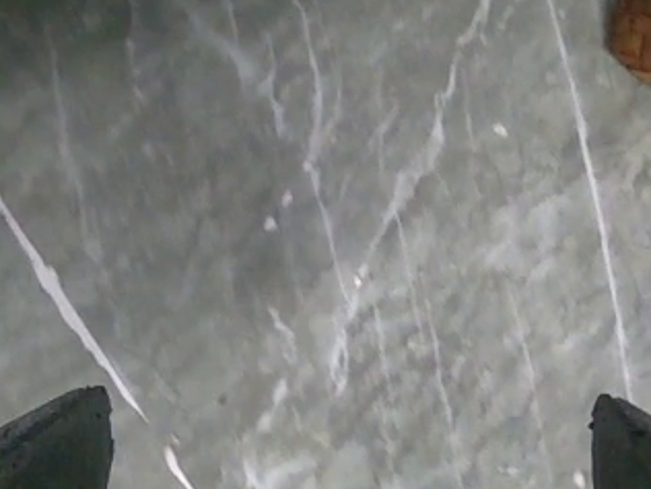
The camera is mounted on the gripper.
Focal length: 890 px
In this image, the depth of the point at <229, 58> is roughly 30.8 centimeters.
In camera coordinates, the point at <493, 15> has a depth of 33.5 centimeters.
The camera's distance to the point at <633, 250> comes out to 33.4 centimeters.
The point at <320, 3> lies at roughly 31.9 centimeters from the camera.
The direct distance between the point at <320, 3> and the point at <425, 230> works out to 8.7 centimeters.
